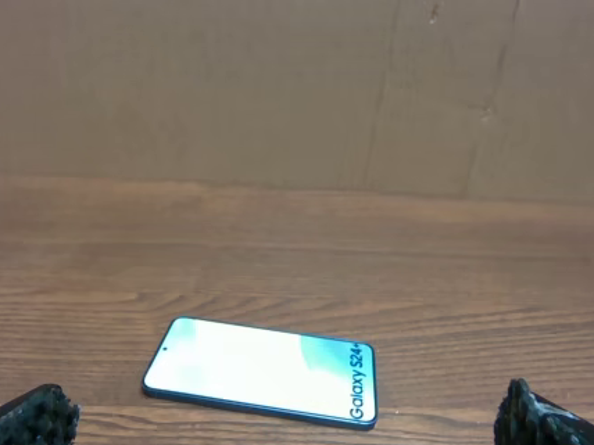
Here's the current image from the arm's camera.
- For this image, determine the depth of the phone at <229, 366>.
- About 31.8cm.
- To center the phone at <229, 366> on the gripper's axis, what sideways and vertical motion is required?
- 4.3cm left, 14.2cm down.
